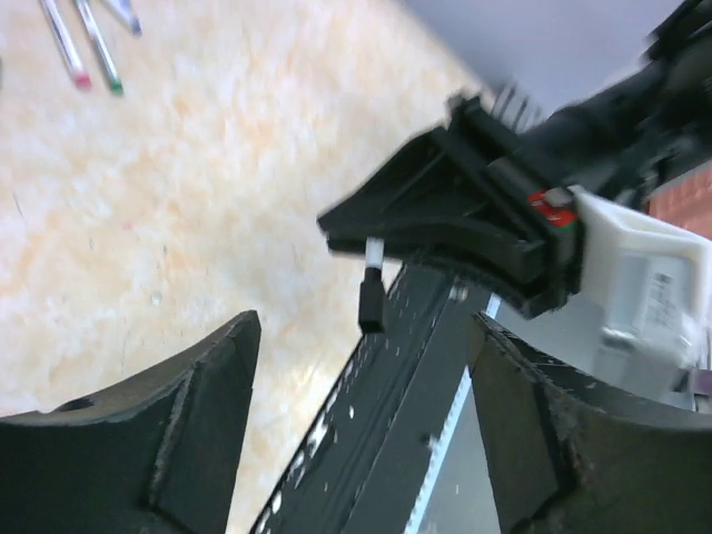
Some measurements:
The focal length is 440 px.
range to the white pen located at [78, 72] from gripper tips ... 38.2 centimeters
